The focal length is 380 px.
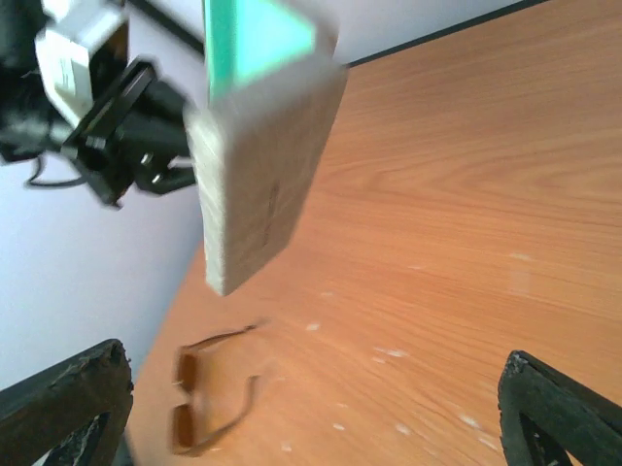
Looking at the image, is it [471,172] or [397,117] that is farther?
[397,117]

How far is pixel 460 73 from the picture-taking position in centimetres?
41.0

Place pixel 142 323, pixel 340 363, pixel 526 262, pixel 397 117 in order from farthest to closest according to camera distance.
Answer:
pixel 142 323 > pixel 397 117 > pixel 340 363 > pixel 526 262

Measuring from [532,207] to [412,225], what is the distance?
0.11m

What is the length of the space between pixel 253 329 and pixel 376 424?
0.23 metres

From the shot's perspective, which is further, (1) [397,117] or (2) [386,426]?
(1) [397,117]

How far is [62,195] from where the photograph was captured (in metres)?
0.69

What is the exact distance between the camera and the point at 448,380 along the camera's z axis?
0.28 m

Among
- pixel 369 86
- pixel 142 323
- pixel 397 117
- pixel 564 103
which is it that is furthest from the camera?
pixel 142 323

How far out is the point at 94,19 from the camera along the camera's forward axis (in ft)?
0.67

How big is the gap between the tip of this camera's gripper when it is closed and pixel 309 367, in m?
0.32

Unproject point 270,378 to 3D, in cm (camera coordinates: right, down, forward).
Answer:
(-4.6, 16.9, 43.6)

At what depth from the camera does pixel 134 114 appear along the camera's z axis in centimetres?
24.8

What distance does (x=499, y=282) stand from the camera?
28.6 cm

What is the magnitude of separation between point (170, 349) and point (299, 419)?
37.8cm

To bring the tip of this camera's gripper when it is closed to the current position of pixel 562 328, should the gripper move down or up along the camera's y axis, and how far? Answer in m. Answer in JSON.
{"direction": "down", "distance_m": 0.030}

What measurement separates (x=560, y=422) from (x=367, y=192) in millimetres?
382

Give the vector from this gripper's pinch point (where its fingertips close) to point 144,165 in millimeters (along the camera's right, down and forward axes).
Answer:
(-119, -79, 173)

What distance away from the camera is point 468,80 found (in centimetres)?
39.7

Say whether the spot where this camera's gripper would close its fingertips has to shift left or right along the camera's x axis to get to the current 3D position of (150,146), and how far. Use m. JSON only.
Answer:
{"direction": "left", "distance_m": 0.108}

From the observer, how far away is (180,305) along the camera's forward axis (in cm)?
71.8

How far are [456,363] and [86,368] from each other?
268mm

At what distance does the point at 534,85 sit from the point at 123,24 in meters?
0.33

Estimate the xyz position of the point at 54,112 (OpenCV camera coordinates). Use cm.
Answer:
(-17.8, -8.3, 26.2)

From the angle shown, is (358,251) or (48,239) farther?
(48,239)

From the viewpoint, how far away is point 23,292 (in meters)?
0.67

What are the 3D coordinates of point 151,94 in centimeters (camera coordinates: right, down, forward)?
(-10.8, -9.2, 25.5)
